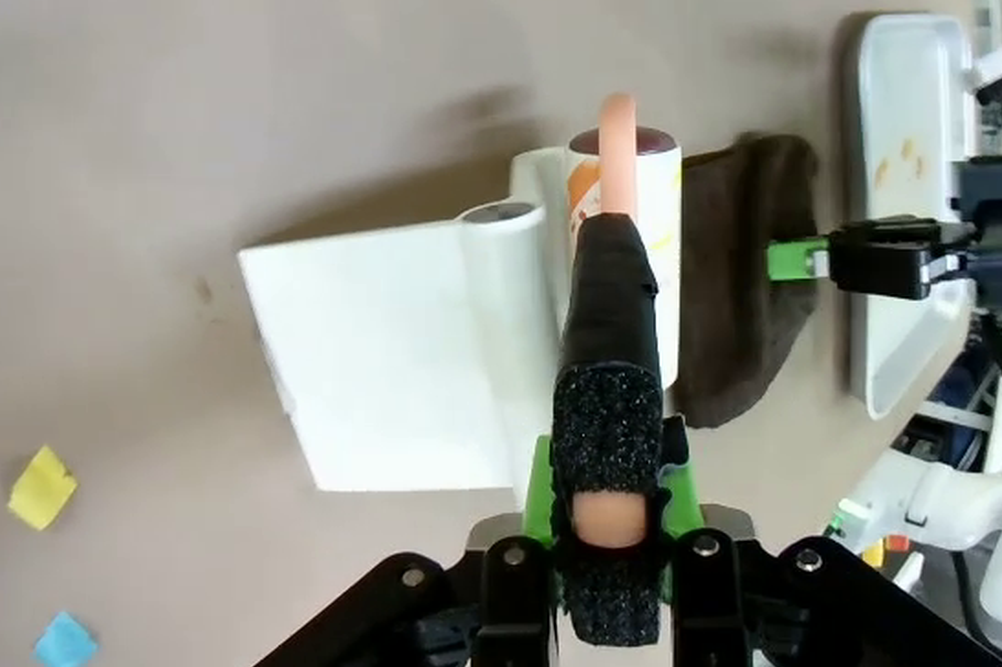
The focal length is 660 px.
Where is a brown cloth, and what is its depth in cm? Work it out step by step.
Location: (750, 189)
Edge pixels: (741, 413), (754, 133)
Size in the image = √((754 − 741)² + (413 − 133)²) = 280 px
True size ≈ 18.0 cm
Distance from the camera = focal length × true size / size in the image = 660 × 18.0 / 280 = 42.4 cm
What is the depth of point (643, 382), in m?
0.106
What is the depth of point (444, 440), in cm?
22.9
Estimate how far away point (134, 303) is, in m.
0.194
